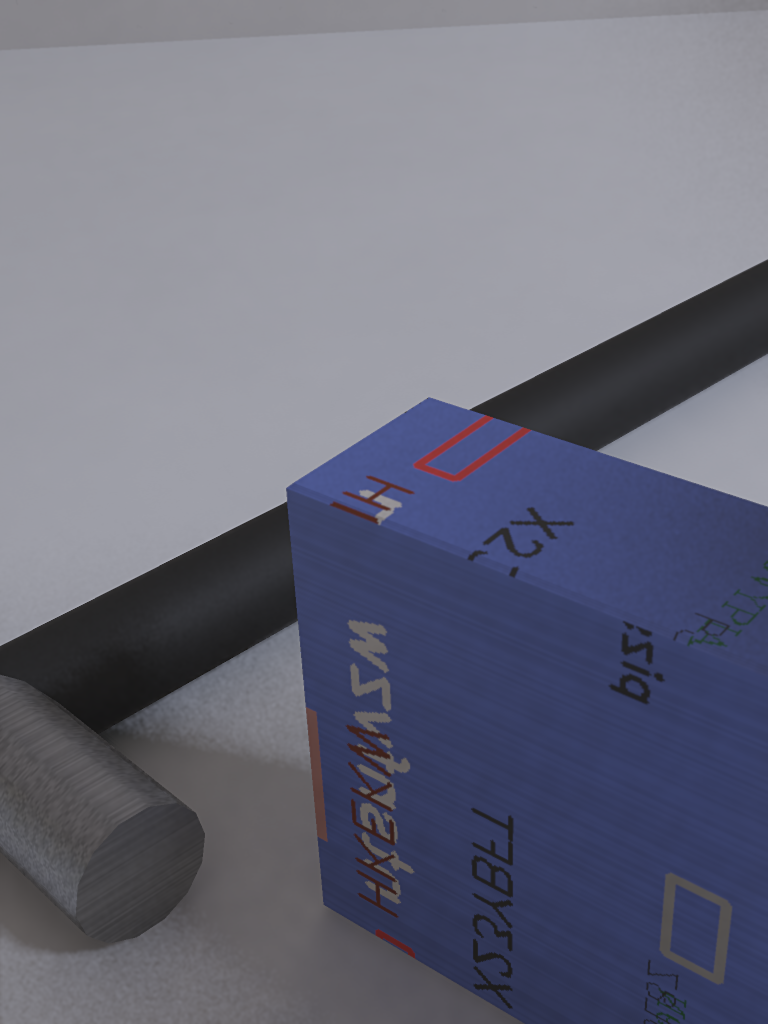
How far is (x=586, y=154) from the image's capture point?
0.605 m

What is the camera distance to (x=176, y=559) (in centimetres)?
31.4

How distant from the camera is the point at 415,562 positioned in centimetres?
20.3

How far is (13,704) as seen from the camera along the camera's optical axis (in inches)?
10.66

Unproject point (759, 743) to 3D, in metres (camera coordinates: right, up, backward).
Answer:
(0.046, -0.028, -0.178)

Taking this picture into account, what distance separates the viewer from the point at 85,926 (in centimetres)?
24.6

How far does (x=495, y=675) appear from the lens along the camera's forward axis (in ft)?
0.667

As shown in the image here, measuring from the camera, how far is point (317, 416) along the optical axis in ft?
1.374

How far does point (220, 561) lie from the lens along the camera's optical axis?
1.020ft

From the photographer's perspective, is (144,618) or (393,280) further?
(393,280)

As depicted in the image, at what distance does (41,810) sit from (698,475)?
20.2 cm

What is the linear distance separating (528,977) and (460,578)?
2.84 inches

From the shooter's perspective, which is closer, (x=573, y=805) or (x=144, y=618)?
(x=573, y=805)

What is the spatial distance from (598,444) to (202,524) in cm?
10.4

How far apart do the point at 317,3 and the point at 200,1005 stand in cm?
65.1

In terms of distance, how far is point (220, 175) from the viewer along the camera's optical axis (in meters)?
0.602

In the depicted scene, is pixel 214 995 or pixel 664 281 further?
pixel 664 281

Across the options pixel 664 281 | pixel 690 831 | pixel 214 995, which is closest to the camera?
pixel 690 831

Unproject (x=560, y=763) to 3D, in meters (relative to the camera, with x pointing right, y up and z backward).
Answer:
(0.024, -0.035, -0.203)

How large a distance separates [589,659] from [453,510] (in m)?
0.030

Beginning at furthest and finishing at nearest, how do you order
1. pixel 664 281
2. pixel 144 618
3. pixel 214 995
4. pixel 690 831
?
pixel 664 281 > pixel 144 618 > pixel 214 995 > pixel 690 831

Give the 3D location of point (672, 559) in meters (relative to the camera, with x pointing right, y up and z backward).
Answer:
(0.038, -0.006, -0.193)

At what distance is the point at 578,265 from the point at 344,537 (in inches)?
12.43
